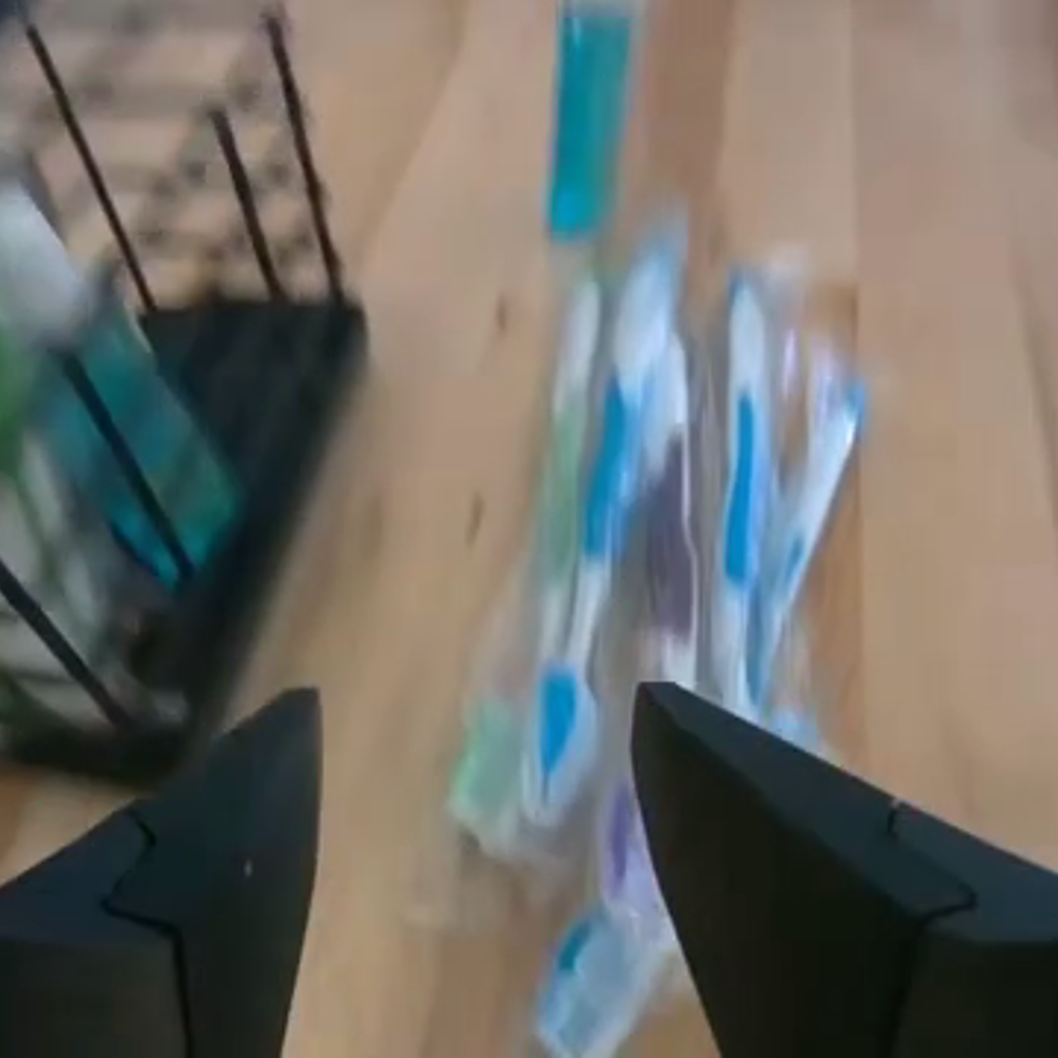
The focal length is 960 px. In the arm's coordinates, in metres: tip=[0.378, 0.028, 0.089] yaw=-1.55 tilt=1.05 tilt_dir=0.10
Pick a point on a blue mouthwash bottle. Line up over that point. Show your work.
Blue mouthwash bottle: at (580, 63)
Where the gripper would land: (519, 957)
Error right in the picture ≈ 0.038 m
Error up in the picture ≈ 0.220 m
Picture right, in the arm's axes = (cos(yaw), sin(yaw)) = (cos(-1.55), sin(-1.55)) = (0.021, -1.000)
Picture up, in the arm's axes = (-sin(yaw), cos(yaw)) = (1.000, 0.021)
Move = error right · picture right + error up · picture up = 0.038 · (0.021, -1.000) + 0.220 · (1.000, 0.021) = (0.221, -0.033) m
New position = tip + move = (0.378, 0.028) + (0.221, -0.033) = (0.599, -0.005) m
Length of the move = √(0.221² + (-0.033)²) = 0.223 m
Lined up before the move (within 0.02 m)? 0.223 ≥ 0.02, so no
